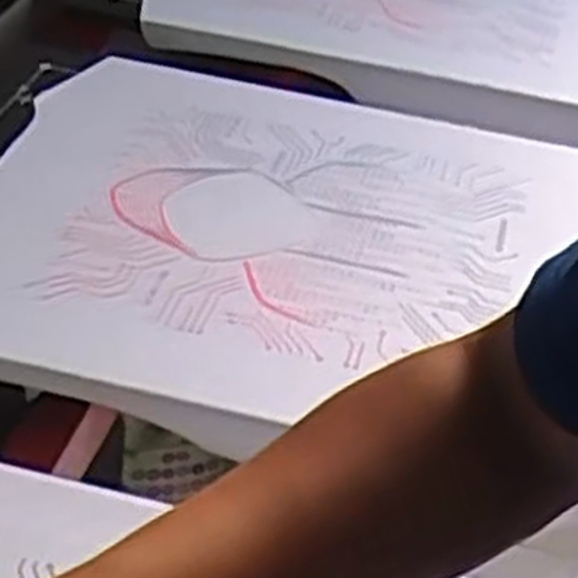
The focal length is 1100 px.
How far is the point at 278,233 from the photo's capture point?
89.3cm

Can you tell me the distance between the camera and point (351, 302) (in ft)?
2.744

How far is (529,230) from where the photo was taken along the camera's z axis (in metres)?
0.921

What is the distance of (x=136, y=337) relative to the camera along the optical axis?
78.2 cm

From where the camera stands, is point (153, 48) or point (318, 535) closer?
point (318, 535)

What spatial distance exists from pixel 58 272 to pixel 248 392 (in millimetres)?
183

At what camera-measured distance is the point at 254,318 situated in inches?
31.82

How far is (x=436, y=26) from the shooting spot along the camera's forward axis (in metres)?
1.193

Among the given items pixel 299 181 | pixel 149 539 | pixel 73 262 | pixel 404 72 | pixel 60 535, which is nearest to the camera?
pixel 149 539

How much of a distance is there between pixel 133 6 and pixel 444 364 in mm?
849

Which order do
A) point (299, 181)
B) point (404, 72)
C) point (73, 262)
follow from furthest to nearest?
1. point (404, 72)
2. point (299, 181)
3. point (73, 262)

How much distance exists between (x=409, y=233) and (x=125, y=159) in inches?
9.91

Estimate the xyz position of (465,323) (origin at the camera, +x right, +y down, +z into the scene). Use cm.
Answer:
(13.4, 2.7, 83.4)

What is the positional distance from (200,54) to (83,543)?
0.610 metres

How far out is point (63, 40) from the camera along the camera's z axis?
1149 mm

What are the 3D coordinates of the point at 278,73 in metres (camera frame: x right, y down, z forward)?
(-0.011, -0.220, 1.113)

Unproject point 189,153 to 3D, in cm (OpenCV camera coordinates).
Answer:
(-8.7, -11.9, 96.8)

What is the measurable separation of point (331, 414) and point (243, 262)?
413 millimetres

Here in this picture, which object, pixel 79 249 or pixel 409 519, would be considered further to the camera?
pixel 79 249

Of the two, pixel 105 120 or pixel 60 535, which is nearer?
pixel 60 535

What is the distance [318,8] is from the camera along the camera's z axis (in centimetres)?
120.1

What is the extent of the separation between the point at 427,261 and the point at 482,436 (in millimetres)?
442

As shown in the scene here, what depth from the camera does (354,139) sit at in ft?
3.334
